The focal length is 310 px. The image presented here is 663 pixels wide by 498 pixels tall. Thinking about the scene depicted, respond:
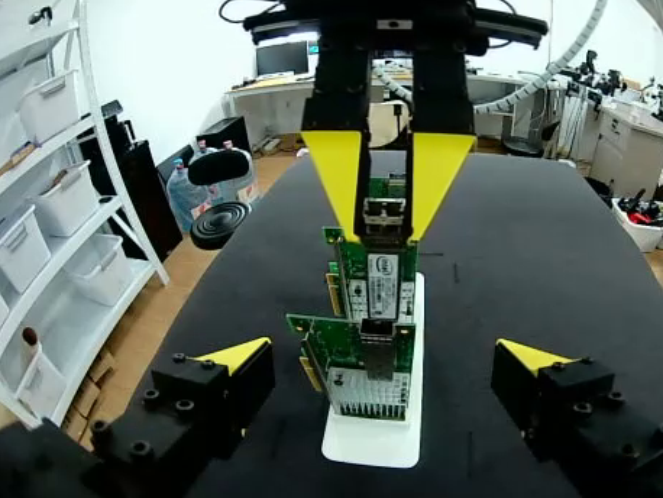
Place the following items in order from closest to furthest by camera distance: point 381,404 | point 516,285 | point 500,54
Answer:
1. point 381,404
2. point 516,285
3. point 500,54

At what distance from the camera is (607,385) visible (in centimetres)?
5.2

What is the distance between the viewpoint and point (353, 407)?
198mm

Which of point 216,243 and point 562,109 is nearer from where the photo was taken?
point 216,243

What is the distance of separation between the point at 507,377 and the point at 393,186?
0.633 feet

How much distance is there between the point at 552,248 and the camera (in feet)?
1.175

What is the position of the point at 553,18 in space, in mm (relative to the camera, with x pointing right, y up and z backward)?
(1991, 2203, -1656)

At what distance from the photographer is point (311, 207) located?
1.737 feet

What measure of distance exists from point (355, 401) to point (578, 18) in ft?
11.437

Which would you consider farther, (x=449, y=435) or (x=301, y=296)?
(x=301, y=296)

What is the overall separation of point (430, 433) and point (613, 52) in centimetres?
347.8

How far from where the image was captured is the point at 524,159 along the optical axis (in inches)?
23.00

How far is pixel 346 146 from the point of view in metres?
0.118

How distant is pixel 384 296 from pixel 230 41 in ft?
10.340

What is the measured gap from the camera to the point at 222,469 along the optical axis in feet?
0.684

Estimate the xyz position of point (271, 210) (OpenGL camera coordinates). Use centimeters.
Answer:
(-10.9, 6.7, -53.9)

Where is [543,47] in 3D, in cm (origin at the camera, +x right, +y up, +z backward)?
(192.7, 193.1, -188.0)

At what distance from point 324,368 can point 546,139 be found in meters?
1.945

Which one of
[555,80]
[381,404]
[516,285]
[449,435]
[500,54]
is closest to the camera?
[381,404]

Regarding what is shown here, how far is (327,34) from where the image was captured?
0.117m

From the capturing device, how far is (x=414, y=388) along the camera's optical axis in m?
0.250

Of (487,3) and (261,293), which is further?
(487,3)

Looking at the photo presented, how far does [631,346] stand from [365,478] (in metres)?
0.322
